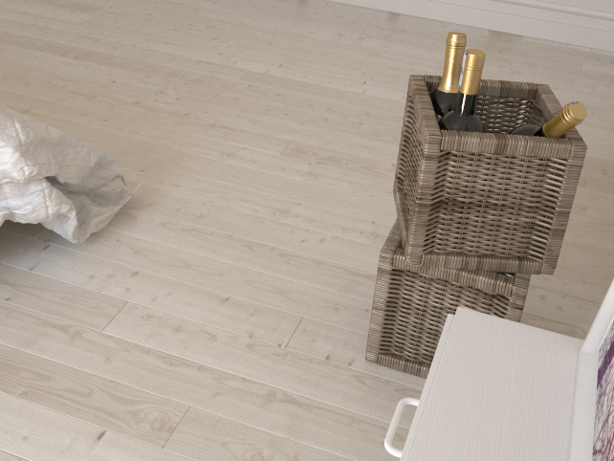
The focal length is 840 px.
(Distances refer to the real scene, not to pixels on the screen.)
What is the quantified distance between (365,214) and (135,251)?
0.61m

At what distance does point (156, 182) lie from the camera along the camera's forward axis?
227 centimetres

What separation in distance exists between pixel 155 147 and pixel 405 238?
108cm

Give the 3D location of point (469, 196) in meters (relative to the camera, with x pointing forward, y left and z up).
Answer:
(1.49, -0.29, 0.06)

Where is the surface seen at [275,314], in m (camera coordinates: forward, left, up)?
(1.84, 0.07, -0.18)

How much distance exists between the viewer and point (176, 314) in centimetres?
181

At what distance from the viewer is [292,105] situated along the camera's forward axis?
276 cm

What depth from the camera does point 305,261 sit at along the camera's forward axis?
2.01m

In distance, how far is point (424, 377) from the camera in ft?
5.59

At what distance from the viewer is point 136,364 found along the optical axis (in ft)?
5.49

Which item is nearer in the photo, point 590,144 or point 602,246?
point 602,246

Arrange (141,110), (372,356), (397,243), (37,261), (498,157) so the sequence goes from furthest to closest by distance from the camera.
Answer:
(141,110) → (37,261) → (372,356) → (397,243) → (498,157)

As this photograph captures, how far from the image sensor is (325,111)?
2738 mm

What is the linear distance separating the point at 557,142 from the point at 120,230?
3.58ft

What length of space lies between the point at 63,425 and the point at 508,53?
244cm

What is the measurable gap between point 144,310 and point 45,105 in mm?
1083

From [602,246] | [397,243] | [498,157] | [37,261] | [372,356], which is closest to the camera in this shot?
[498,157]

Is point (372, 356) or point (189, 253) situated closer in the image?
point (372, 356)

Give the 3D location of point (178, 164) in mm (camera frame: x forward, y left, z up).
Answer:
(2363, 362, 187)

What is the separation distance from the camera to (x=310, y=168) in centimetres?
240

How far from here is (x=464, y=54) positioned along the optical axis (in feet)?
4.62

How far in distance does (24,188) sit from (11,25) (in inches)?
64.1

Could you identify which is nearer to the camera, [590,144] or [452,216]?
[452,216]
